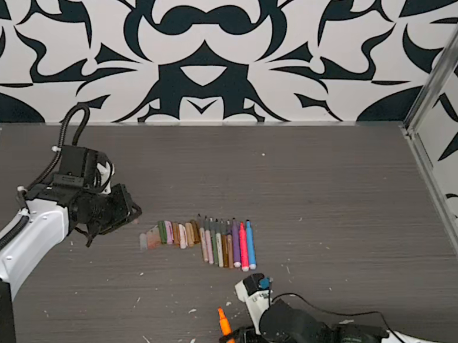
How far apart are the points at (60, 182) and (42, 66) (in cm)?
52.4
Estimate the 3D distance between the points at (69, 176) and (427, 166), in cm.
97.8
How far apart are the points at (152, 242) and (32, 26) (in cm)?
57.3
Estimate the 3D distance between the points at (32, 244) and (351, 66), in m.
0.93
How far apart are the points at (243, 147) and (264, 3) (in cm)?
38.1
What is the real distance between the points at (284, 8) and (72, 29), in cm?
49.6
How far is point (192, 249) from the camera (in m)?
0.99
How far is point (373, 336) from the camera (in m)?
0.58
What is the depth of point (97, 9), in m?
1.02
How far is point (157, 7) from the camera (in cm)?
101.8
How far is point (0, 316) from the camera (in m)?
0.46
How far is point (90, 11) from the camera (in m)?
1.02
